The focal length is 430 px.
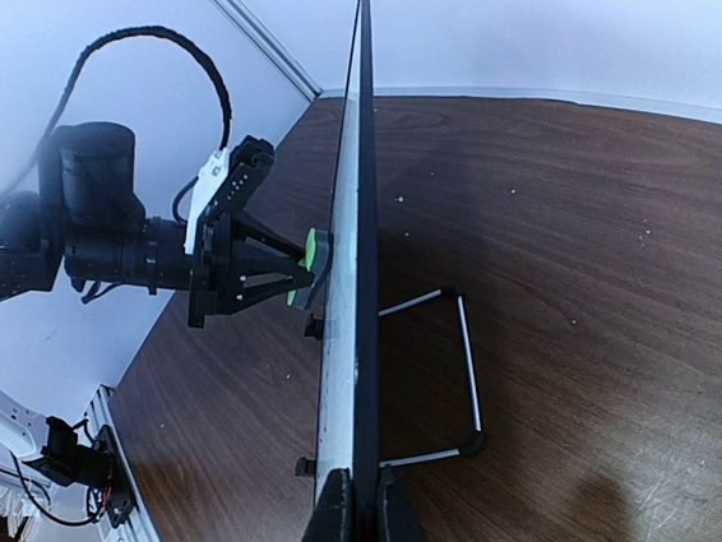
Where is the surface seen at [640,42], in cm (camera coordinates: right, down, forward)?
(27.2, -21.8, 31.6)

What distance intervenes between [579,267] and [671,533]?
0.738 ft

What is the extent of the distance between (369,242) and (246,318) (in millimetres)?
468

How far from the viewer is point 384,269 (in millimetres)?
464

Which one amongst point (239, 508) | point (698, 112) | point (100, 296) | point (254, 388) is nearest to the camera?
point (698, 112)

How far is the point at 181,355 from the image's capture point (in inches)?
24.10

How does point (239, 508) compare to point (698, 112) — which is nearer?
point (698, 112)

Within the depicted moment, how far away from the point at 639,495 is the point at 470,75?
51.6cm

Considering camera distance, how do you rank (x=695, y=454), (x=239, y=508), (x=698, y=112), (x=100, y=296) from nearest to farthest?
(x=695, y=454) < (x=698, y=112) < (x=239, y=508) < (x=100, y=296)

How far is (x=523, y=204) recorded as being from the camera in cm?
40.1

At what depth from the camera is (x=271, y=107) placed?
80.4 centimetres

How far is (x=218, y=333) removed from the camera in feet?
1.912

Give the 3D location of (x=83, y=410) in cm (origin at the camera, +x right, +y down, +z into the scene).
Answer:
(-55.5, 28.3, 71.5)

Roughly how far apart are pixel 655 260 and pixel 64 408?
3.132 ft

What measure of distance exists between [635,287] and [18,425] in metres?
0.704

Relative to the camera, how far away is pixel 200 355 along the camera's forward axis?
0.584 metres

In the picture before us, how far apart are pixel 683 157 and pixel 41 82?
0.859 m

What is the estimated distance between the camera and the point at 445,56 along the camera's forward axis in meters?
0.523

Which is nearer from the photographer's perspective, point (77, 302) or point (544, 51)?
point (544, 51)

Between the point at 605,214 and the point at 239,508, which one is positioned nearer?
the point at 605,214

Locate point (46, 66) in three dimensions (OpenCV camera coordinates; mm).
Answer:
(-505, -325, 511)

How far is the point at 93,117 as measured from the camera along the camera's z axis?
591mm

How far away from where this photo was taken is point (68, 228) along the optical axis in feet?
0.892
